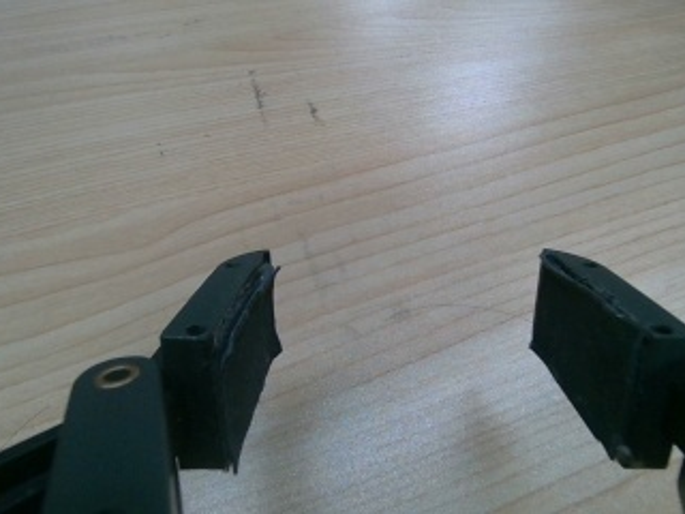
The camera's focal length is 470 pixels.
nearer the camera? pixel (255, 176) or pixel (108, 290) Looks like pixel (108, 290).
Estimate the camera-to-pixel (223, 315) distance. Maybe 7.4 centimetres.
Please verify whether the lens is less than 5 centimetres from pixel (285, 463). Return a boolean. false
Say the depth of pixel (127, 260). Depth: 15.6 centimetres.
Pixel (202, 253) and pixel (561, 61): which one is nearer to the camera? Closer: pixel (202, 253)
